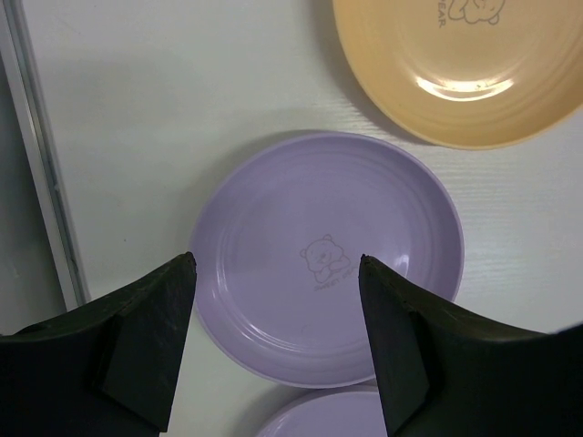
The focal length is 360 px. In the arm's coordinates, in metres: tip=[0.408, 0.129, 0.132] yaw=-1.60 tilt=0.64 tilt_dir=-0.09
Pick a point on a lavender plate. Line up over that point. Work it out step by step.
Lavender plate: at (328, 256)
Where the gripper would land: (278, 209)
Error right in the image: about 0.037 m
Error up in the image: about -0.038 m
Image right, in the arm's axes = (cos(yaw), sin(yaw)) = (cos(-1.60), sin(-1.60)) = (-0.029, -1.000)
Image up, in the arm's axes = (-sin(yaw), cos(yaw)) = (1.000, -0.029)
Move = error right * image right + error up * image up = 0.037 * (-0.029, -1.000) + (-0.038) * (1.000, -0.029) = (-0.039, -0.036) m
Target = tip + move = (0.408, 0.129) + (-0.039, -0.036) = (0.369, 0.093) m
Length of the move = sqrt((-0.039)^2 + (-0.036)^2) = 0.053 m
Lined up already (within 0.02 m)? 0.053 >= 0.02, so no
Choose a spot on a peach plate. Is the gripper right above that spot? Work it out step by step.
Peach plate: at (465, 64)
Where the gripper would land: (278, 209)
Error right in the image: about 0.127 m
Error up in the image: about 0.099 m
Image right, in the arm's axes = (cos(yaw), sin(yaw)) = (cos(-1.60), sin(-1.60)) = (-0.029, -1.000)
Image up, in the arm's axes = (-sin(yaw), cos(yaw)) = (1.000, -0.029)
Move = error right * image right + error up * image up = 0.127 * (-0.029, -1.000) + 0.099 * (1.000, -0.029) = (0.095, -0.130) m
Target = tip + move = (0.408, 0.129) + (0.095, -0.130) = (0.503, -0.001) m
Length of the move = sqrt(0.095^2 + (-0.130)^2) = 0.161 m
Lined up (within 0.02 m)? 0.161 >= 0.02, so no
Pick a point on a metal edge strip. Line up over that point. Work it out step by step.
Metal edge strip: at (36, 164)
Where the gripper would land: (278, 209)
Error right in the image: about -0.195 m
Error up in the image: about 0.032 m
Image right, in the arm's axes = (cos(yaw), sin(yaw)) = (cos(-1.60), sin(-1.60)) = (-0.029, -1.000)
Image up, in the arm's axes = (-sin(yaw), cos(yaw)) = (1.000, -0.029)
Move = error right * image right + error up * image up = -0.195 * (-0.029, -1.000) + 0.032 * (1.000, -0.029) = (0.038, 0.194) m
Target = tip + move = (0.408, 0.129) + (0.038, 0.194) = (0.446, 0.323) m
Length of the move = sqrt(0.038^2 + 0.194^2) = 0.198 m
Lined up already (within 0.02 m)? 0.198 >= 0.02, so no
